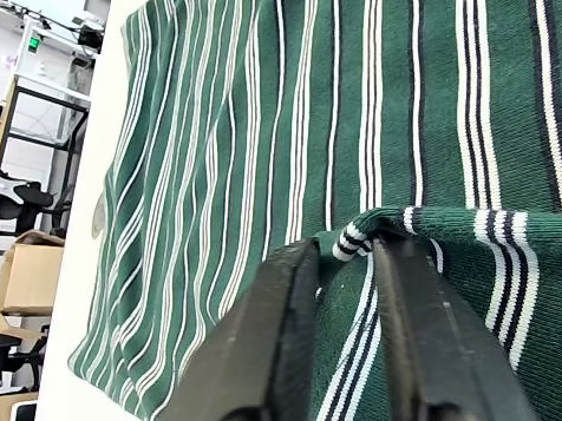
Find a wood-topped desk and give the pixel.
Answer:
(46,91)

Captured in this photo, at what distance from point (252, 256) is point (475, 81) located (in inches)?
4.64

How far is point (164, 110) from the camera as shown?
32.4cm

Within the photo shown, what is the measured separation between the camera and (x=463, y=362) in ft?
0.16

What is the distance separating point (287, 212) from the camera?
0.16m

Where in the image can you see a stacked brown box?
[26, 278]

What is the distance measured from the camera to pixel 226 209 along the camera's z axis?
0.666 feet

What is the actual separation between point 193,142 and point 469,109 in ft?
0.65

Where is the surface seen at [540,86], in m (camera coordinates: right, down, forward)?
(0.069, -0.033, 0.089)

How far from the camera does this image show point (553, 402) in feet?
0.20

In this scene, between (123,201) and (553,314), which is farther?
(123,201)

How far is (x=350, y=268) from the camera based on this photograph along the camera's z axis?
95mm

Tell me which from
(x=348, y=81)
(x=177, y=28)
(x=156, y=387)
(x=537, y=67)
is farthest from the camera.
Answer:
(x=177, y=28)

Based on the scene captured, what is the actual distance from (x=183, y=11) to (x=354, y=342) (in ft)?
1.08

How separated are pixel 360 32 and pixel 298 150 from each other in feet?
0.17

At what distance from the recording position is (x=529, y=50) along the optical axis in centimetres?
9.4

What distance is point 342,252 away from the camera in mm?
90

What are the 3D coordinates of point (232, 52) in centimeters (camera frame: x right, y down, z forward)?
(-3.0, -9.9, 23.6)

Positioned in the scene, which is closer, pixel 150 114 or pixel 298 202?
pixel 298 202
